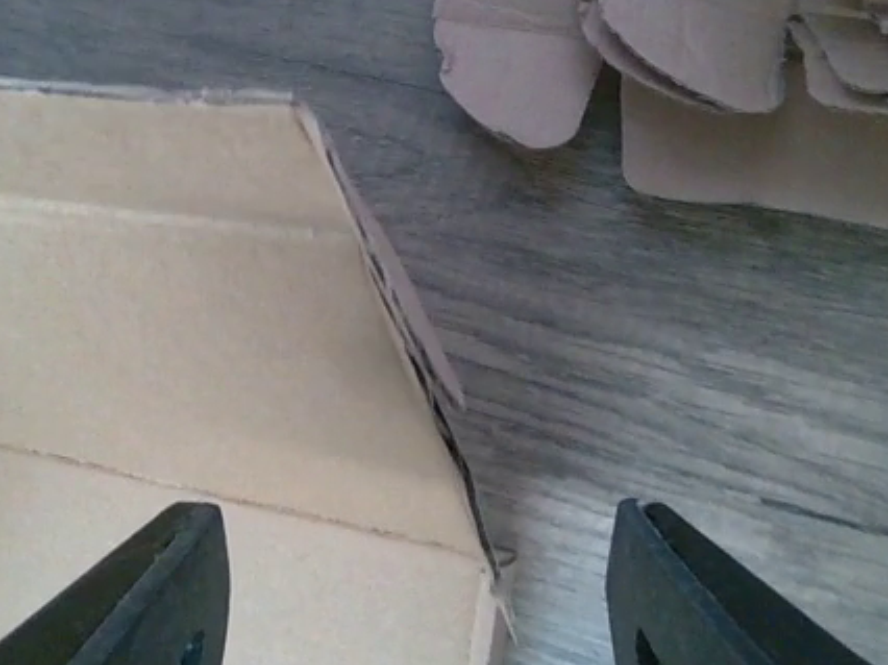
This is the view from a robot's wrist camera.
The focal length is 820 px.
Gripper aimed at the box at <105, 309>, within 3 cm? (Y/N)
N
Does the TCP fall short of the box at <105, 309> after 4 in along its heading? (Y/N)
N
